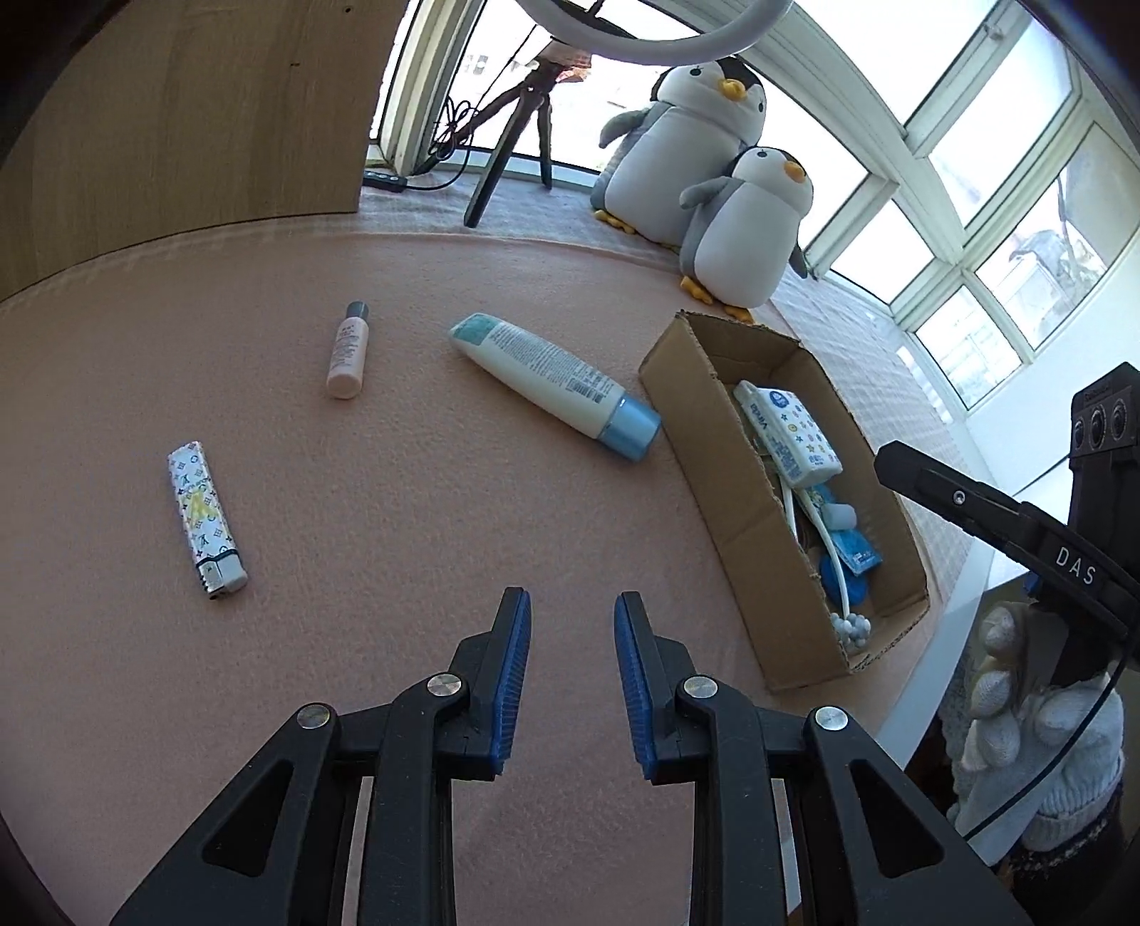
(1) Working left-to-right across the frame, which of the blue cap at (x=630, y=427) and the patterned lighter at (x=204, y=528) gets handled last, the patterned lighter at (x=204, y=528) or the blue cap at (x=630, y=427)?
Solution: The blue cap
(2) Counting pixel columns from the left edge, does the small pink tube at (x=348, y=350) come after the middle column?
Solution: No
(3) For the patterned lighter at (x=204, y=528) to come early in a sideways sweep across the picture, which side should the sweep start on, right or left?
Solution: Left
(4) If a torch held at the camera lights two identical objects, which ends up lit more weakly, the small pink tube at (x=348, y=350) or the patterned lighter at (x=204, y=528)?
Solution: The small pink tube
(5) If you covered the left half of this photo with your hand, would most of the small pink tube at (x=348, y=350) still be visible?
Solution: No
